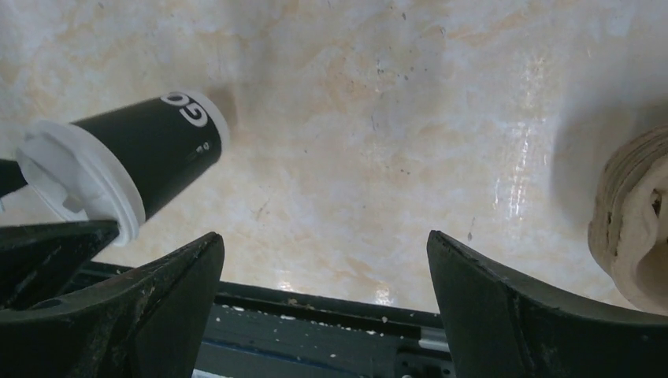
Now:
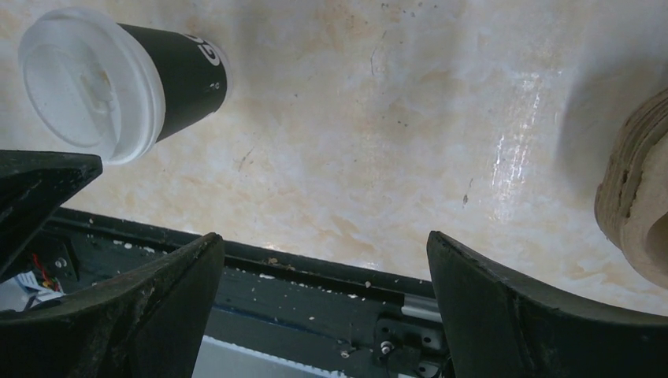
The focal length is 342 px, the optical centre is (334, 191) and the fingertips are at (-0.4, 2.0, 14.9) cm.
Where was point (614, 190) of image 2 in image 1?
[602, 229]
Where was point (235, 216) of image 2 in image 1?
[255, 262]
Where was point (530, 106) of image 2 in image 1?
[520, 151]
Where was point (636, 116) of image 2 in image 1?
[612, 162]
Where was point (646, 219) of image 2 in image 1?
[632, 257]
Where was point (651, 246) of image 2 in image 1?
[642, 279]
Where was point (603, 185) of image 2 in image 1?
[593, 223]
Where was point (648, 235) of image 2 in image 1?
[637, 271]
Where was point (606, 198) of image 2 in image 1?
[596, 235]
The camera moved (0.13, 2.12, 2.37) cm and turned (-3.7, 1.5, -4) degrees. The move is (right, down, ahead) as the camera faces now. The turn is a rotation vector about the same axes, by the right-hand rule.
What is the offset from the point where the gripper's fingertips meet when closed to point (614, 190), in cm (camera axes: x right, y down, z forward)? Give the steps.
In image 1: (602, 229)
Lens distortion: small
Corrected for the turn = (602, 229) rotated by (3.7, -1.5, 4) degrees = (584, 224)
Shift in y = 224 - 190 = 34 px
Pixels from centre = 224 - 191 = 33 px
Depth = (focal length * move down - pixels from centre * move ahead) / shift = (342 * 2.12 - 33 * 2.37) / 34 = (725.04 - 78.21) / 34 = 646.83 / 34 = 19.0 cm
Right of the camera ~ 15.9 cm
Down from the camera ~ -0.1 cm
From the fingertips = (right, down, depth) - fingertips = (15.9, -0.1, 19.0) - (-0.4, 2.0, 14.9) = (16.3, -2.1, 4.1) cm
Between the fingers? no
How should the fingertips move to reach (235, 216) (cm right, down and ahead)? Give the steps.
In image 1: (255, 262)
Lens distortion: small
Corrected for the turn = (255, 262) rotated by (3.7, -1.5, 4) degrees = (242, 234)
Shift in y = 234 - 216 = 18 px
Pixels from centre = 234 - 191 = 43 px
Depth = (focal length * move down - pixels from centre * move ahead) / shift = (342 * 2.12 - 43 * 2.37) / 18 = (725.04 - 101.91) / 18 = 623.13 / 18 = 34.6 cm
Right of the camera = (x - centre x) * depth / focal length = (235 - 334) * 34.6 / 342 = -10.0 cm
Down from the camera = (y - centre y) * depth / focal length = (216 - 191) * 34.6 / 342 = 2.5 cm
From the fingertips = (right, down, depth) - fingertips = (-10.0, 2.5, 34.6) - (-0.4, 2.0, 14.9) = (-9.6, 0.5, 19.7) cm
Between the fingers? no
